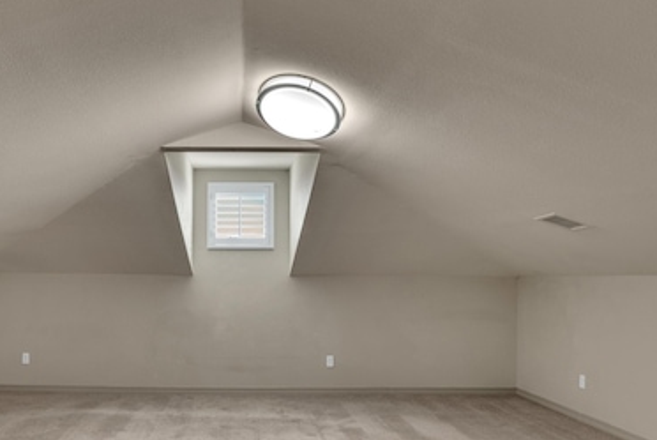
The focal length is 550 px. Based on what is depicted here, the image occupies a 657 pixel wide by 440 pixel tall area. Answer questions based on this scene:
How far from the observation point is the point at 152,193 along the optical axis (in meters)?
4.37

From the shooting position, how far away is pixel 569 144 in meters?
2.65

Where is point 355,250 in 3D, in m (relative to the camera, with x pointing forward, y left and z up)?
(5.40, -0.24, -0.30)

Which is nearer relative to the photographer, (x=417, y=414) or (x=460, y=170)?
(x=460, y=170)

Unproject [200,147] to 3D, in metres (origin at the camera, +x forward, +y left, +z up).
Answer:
(4.03, 0.95, 0.52)

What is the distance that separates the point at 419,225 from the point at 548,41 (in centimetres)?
305

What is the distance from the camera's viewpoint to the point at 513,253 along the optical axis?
5150 millimetres

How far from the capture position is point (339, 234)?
202 inches

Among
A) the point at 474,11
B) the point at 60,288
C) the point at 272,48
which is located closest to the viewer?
the point at 474,11

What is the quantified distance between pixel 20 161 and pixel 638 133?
2.96 meters

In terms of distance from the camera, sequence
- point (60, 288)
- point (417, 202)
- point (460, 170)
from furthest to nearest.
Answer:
point (60, 288), point (417, 202), point (460, 170)

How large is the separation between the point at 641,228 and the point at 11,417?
4.86 metres

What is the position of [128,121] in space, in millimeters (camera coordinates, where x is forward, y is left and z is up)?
(3094, 1147, 560)

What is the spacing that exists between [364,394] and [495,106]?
13.3 feet

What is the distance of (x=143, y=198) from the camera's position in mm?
4403

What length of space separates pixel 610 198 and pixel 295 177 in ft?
9.60

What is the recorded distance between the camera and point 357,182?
439 cm

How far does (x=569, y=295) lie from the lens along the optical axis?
540cm

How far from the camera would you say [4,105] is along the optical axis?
2.26 meters

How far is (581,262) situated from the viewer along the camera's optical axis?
4.62 metres

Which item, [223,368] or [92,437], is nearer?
[92,437]

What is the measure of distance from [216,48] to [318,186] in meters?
2.02

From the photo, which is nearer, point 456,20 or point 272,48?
point 456,20
